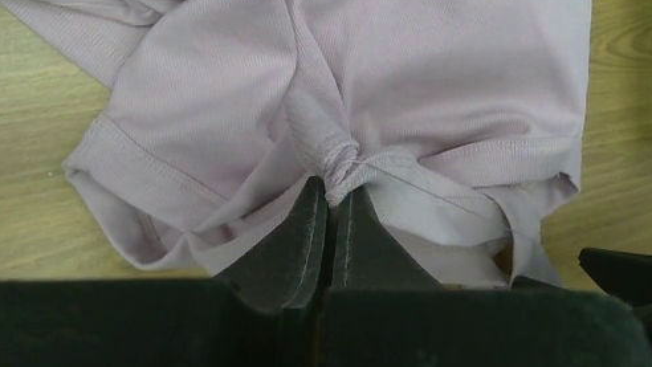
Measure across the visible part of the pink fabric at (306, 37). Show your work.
Physical span ≈ 28.5 cm
Opposite edges: (30, 25), (587, 51)
Span in pixels = √((587 − 30)² + (51 − 25)²) = 558 px
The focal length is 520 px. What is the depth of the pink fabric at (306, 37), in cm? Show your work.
Distance = focal length × physical span / span in pixels = 520 × 28.5 / 558 = 26.6 cm
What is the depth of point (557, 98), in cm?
28.5
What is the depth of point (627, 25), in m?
0.35
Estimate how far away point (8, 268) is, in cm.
24.7
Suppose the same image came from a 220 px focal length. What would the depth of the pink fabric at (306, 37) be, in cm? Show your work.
Distance = focal length × physical span / span in pixels = 220 × 28.5 / 558 = 11.2 cm
